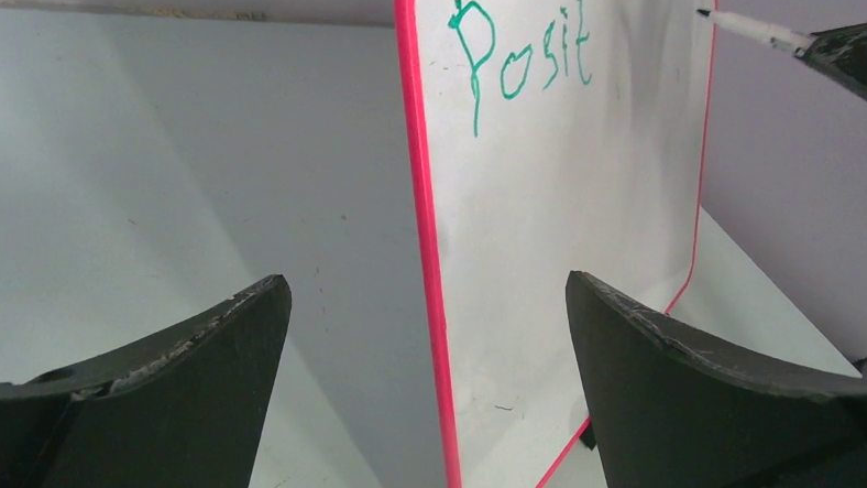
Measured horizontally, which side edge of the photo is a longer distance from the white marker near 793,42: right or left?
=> left
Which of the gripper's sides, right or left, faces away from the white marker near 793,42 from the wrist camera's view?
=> left
